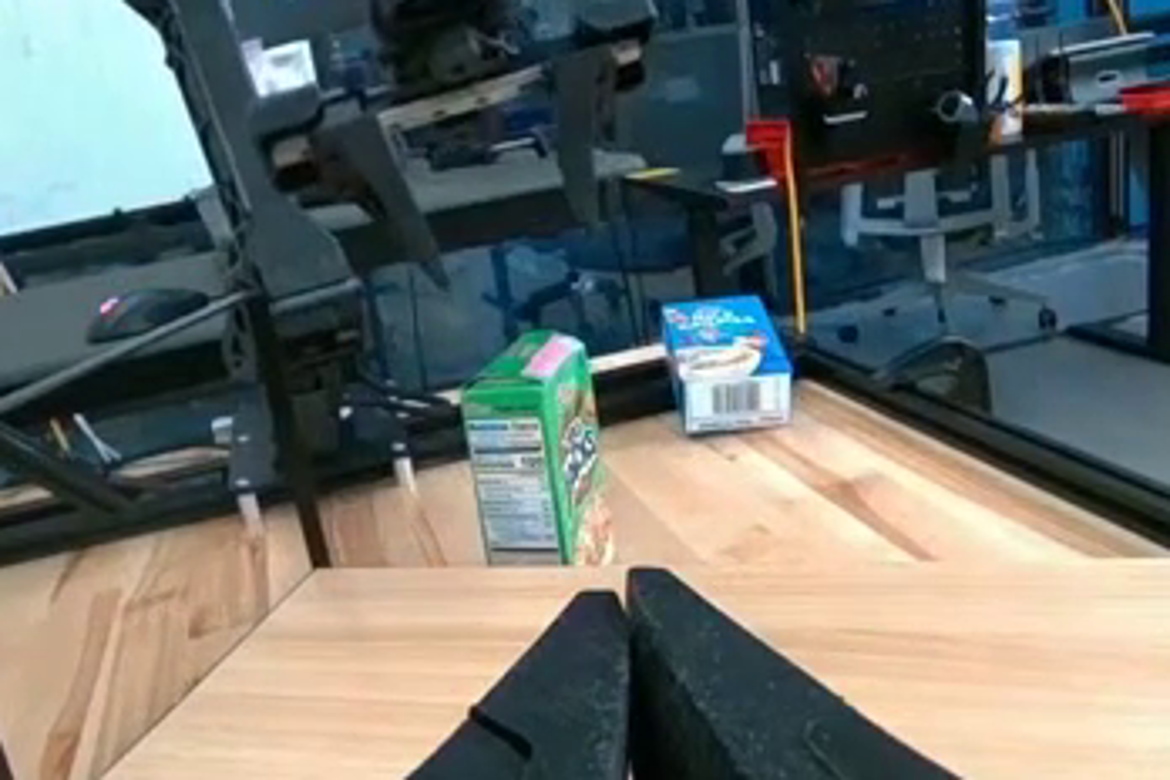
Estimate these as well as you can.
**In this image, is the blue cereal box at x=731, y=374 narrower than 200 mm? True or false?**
True.

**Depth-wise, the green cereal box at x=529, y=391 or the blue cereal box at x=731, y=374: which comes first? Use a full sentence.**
Looking at the green cereal box at x=529, y=391 and the blue cereal box at x=731, y=374, what sits nearer the lens is the green cereal box.

